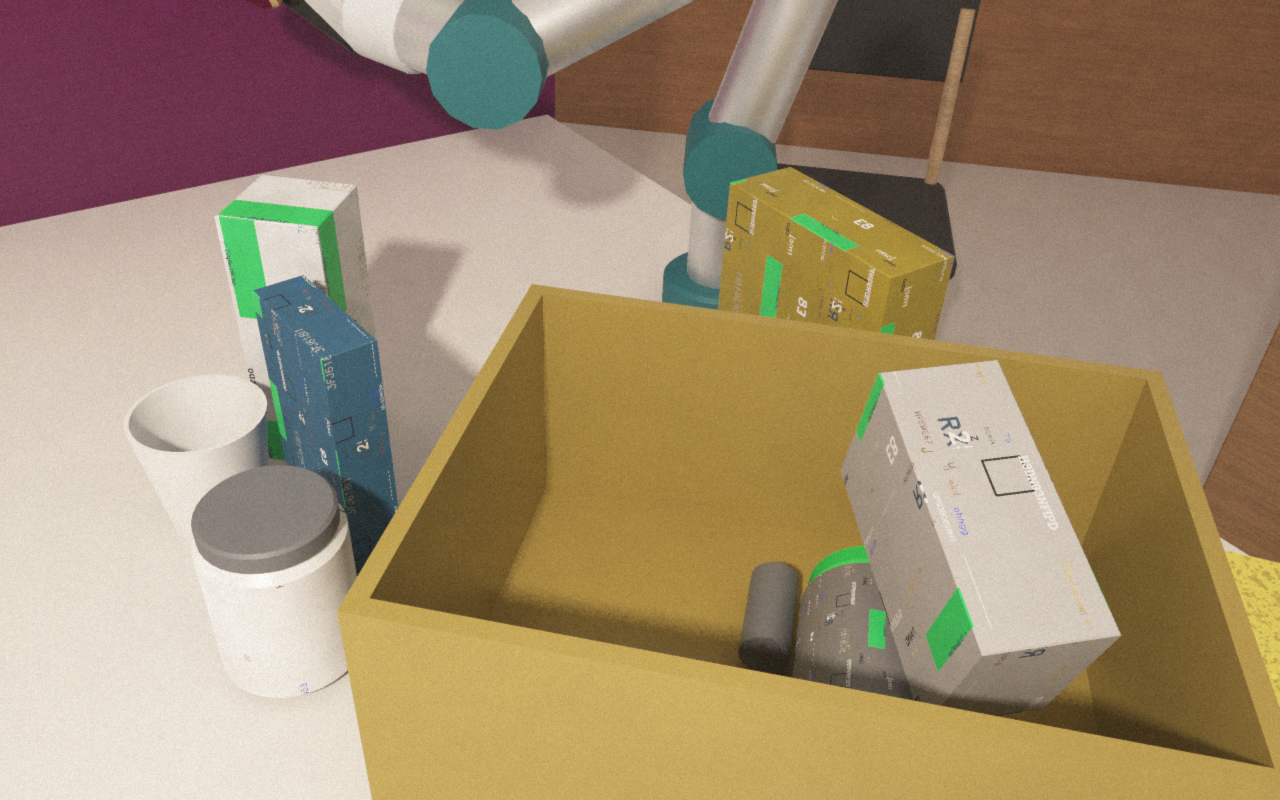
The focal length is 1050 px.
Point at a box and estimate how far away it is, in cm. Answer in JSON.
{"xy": [971, 543], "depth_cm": 48.7}
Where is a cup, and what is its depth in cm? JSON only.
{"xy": [194, 428], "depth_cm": 74.9}
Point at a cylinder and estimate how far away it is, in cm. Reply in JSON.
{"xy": [769, 618], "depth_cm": 64.9}
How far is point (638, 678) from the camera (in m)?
0.446
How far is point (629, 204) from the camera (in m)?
1.200
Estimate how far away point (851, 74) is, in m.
3.411
